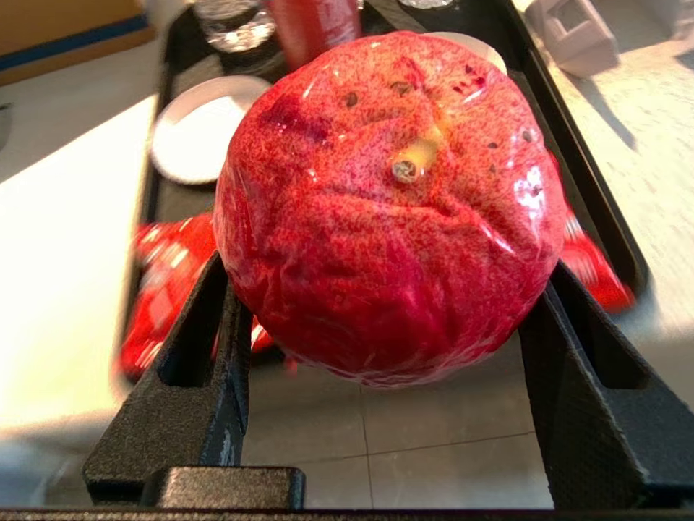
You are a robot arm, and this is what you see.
### Tell me how far into the scene the black tray seen at <593, 181> sits, measured from the camera. Give it in centimetres.
29.0 centimeters

### From this vantage point, how far off is the point at <6, 343>? Give it in centimetres.
34.9 centimeters

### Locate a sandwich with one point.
I don't see the sandwich anywhere in the frame.

### what is distance of the point at <651, 239> to the camera
Give it in centimetres.
27.7 centimeters

